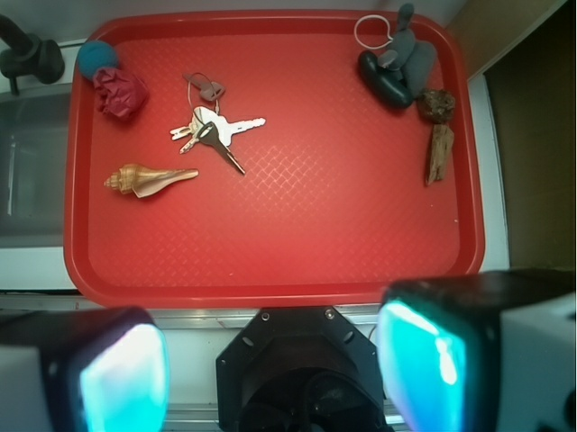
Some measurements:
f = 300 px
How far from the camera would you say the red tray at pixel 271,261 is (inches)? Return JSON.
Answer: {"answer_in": 11.3}
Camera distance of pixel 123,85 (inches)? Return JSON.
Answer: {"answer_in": 10.4}
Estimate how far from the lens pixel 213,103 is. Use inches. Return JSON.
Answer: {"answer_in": 11.8}
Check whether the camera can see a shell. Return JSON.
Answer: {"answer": true}
